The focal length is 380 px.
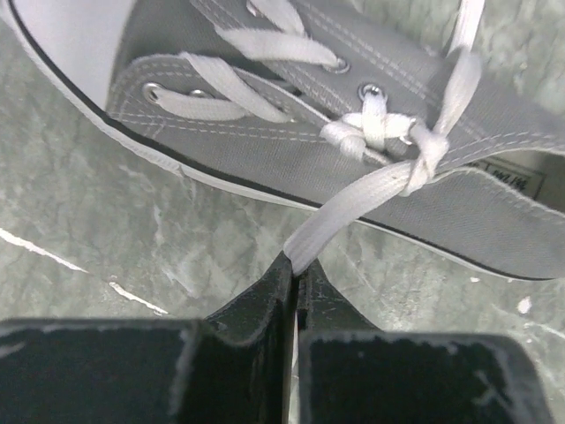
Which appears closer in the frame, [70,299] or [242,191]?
[242,191]

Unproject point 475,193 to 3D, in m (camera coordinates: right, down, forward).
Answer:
(0.067, -0.006, 0.126)

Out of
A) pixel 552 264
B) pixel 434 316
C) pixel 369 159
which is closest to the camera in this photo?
pixel 369 159

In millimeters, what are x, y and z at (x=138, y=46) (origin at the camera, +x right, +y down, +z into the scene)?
(-46, -53, 126)

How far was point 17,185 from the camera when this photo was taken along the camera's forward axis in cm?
18.7

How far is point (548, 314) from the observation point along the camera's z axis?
175 mm

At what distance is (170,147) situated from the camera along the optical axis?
0.15 metres

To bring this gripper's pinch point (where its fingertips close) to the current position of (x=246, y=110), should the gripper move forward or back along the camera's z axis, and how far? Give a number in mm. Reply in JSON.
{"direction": "back", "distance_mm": 22}

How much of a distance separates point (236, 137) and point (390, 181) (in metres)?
0.06

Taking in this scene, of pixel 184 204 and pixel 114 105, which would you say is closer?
pixel 114 105

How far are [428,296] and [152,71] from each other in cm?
15.1

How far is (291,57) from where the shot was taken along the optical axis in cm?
11.6

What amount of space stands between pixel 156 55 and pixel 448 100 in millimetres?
91

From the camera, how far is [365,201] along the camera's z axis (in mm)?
110

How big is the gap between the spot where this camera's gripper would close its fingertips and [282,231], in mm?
33

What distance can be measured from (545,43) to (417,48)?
92mm

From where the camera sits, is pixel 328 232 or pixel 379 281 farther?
pixel 379 281

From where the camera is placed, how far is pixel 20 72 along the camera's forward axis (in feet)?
0.60

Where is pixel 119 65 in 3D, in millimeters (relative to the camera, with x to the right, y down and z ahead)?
(-54, -48, 131)

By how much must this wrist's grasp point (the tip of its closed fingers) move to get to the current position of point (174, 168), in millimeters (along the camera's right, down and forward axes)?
(-50, -36, 9)

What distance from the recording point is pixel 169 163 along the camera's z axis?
157mm

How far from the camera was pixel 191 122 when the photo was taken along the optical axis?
136mm

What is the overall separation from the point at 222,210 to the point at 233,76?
76mm

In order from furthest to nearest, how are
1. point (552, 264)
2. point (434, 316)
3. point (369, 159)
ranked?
point (434, 316) > point (552, 264) > point (369, 159)

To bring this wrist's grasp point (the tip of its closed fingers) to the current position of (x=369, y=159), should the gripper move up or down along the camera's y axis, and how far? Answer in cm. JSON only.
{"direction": "up", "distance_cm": 3.4}

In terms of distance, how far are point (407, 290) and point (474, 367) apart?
0.16 m

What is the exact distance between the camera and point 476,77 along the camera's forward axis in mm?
111
